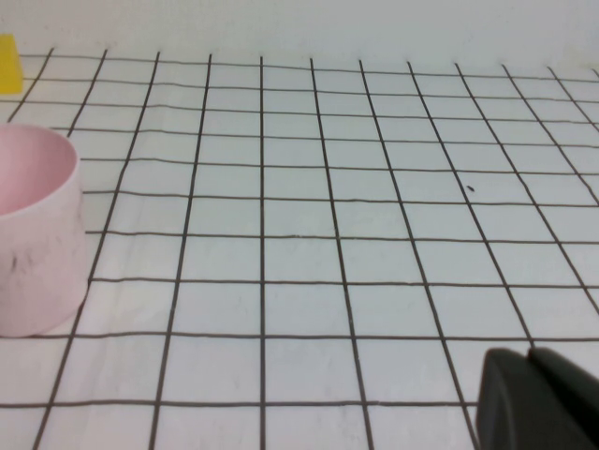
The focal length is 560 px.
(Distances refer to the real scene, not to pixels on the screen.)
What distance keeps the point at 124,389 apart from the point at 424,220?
22.1 centimetres

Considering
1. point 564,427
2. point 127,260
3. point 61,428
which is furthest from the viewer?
point 127,260

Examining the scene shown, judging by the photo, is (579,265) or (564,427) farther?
(579,265)

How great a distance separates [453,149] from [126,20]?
32.0 cm

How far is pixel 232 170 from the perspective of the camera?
41.3cm

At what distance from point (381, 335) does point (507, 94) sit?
0.320 meters

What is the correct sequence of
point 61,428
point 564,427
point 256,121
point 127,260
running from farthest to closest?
point 256,121, point 127,260, point 61,428, point 564,427

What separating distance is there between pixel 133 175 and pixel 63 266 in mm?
107

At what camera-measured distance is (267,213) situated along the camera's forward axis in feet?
1.249

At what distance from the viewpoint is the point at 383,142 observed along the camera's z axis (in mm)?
455

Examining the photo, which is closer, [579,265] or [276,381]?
[276,381]

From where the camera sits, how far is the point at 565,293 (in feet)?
1.154

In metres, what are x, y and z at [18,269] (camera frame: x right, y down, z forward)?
(-0.137, 0.019, 0.285)

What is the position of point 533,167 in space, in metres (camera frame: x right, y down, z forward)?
(0.189, -0.051, 0.448)

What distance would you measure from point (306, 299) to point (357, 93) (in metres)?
0.250

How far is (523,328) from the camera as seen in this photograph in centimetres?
33.3

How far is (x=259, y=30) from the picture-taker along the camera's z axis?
1.772 ft

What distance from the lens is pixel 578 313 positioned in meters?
0.342

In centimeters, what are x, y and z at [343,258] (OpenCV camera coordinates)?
(3.2, 1.7, 35.6)

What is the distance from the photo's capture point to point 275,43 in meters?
0.549

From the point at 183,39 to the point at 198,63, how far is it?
3.3 centimetres

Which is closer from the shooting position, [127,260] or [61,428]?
[61,428]

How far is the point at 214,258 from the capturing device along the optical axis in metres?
0.347
